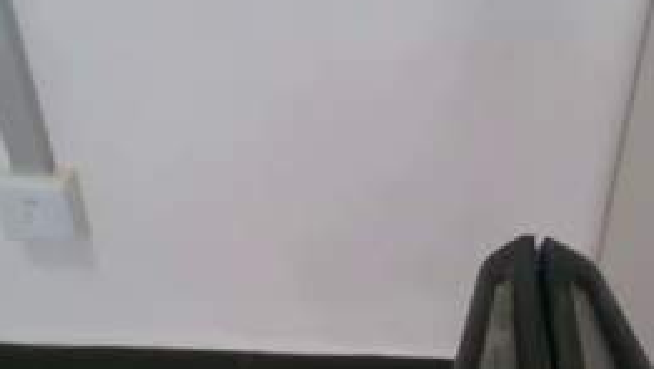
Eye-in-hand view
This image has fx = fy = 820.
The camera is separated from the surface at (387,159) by 613 mm.
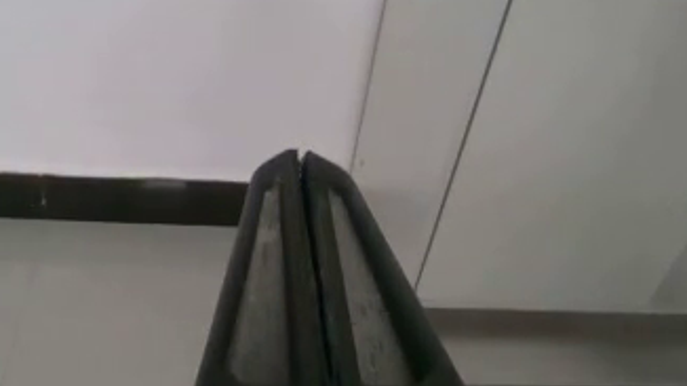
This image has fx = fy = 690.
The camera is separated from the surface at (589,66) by 408 mm.
